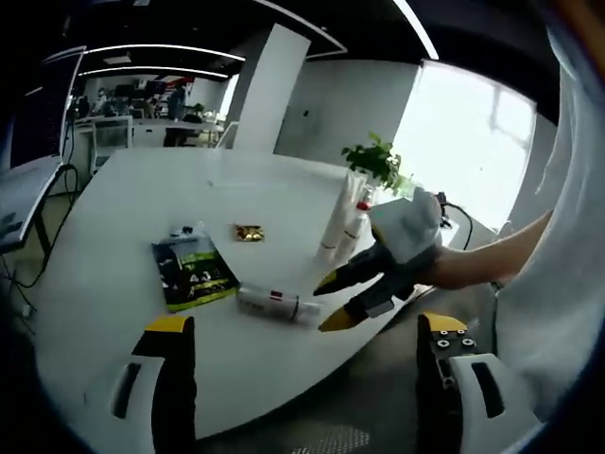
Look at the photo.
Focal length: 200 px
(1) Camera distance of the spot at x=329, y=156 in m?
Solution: approx. 3.12 m
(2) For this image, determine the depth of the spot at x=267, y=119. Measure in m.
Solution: approx. 2.74 m
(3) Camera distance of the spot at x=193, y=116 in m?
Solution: approx. 2.32 m
